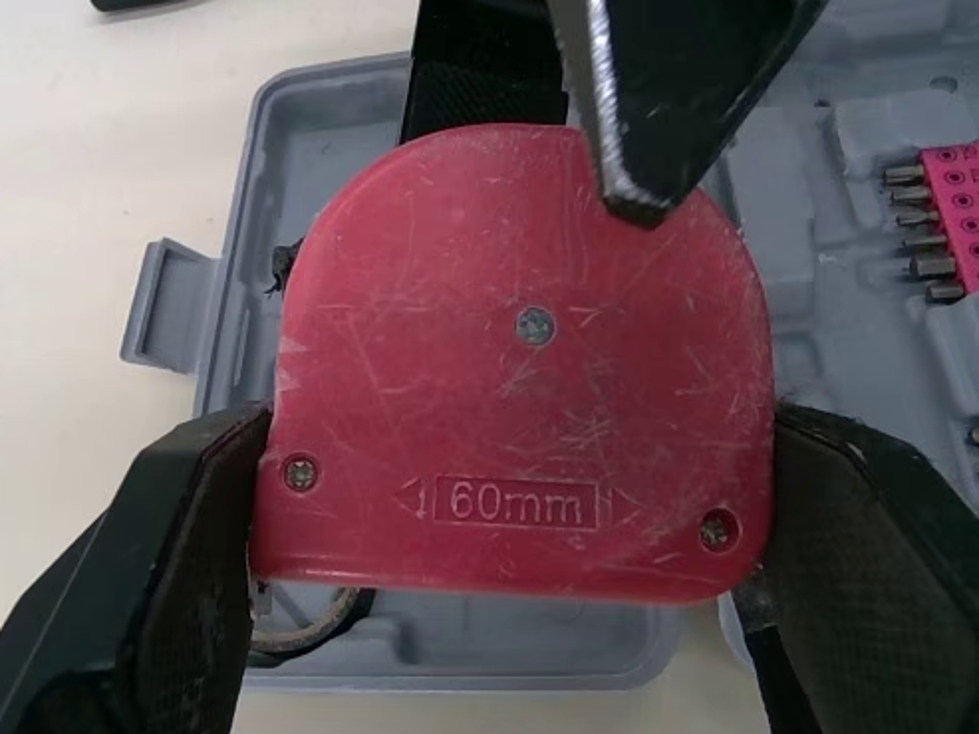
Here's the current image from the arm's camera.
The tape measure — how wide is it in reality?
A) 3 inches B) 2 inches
B)
